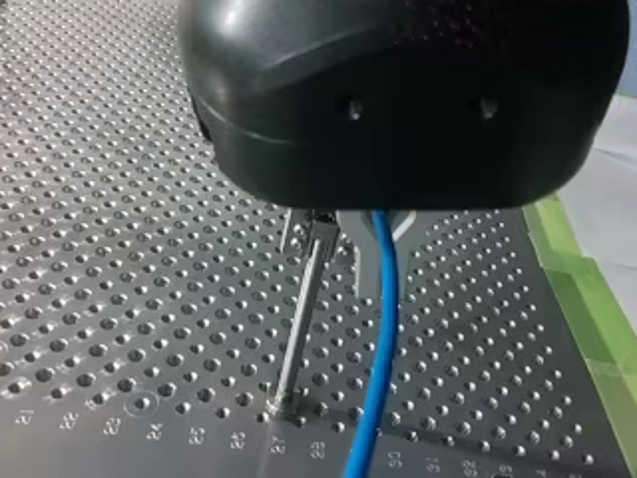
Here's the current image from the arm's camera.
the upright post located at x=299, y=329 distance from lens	28.1 cm
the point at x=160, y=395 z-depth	31.0 cm
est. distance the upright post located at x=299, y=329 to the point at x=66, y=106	35.2 cm
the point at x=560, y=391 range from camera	36.3 cm
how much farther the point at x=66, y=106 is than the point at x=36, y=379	21.9 cm
